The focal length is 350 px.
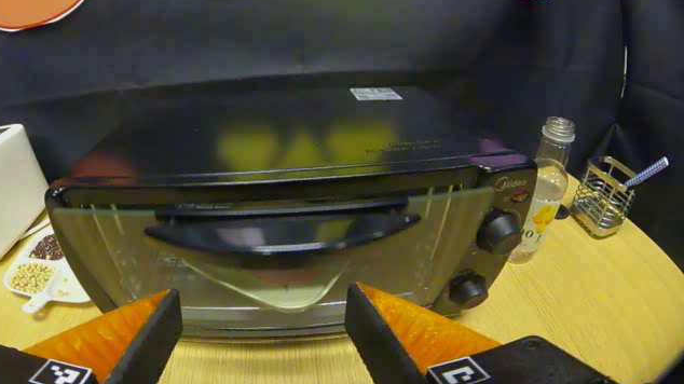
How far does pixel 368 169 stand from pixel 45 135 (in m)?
0.579

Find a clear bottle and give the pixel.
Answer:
(551,190)

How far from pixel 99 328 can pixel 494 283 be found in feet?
1.215

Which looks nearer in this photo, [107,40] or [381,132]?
[381,132]

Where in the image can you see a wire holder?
[603,194]

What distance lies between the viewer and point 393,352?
0.102 m

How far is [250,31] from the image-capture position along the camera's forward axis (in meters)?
0.464

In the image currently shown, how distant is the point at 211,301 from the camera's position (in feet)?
0.759

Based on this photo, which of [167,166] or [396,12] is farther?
[396,12]

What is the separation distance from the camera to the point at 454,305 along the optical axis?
27.9cm

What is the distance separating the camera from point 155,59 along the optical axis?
1.444ft

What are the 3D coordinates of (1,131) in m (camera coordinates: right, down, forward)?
(-0.506, -0.087, 0.321)

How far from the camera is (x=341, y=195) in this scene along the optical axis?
0.192 meters

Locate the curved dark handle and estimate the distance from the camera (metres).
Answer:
(286, 236), 0.183 metres

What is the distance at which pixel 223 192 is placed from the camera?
0.577ft

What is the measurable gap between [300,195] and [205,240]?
0.194ft

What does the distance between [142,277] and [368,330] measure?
166mm

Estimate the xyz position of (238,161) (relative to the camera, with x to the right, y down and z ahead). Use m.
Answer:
(-0.061, -0.020, 0.198)

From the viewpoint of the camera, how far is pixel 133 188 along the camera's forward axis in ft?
0.542

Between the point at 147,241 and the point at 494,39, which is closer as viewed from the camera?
the point at 147,241
